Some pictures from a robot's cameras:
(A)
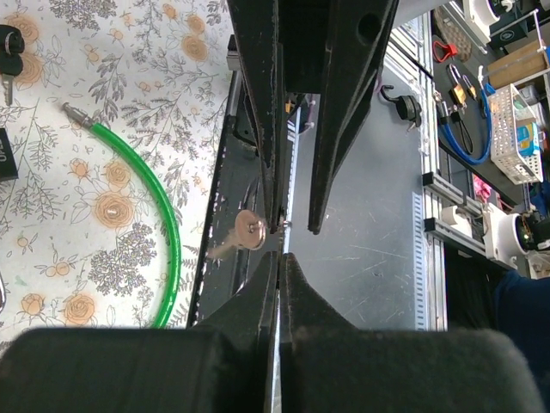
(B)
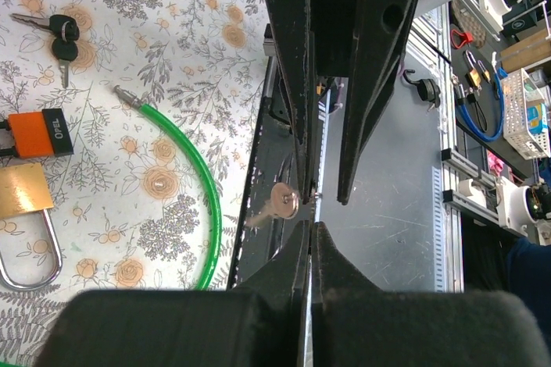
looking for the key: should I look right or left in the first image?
left
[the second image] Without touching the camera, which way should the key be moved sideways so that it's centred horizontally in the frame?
right
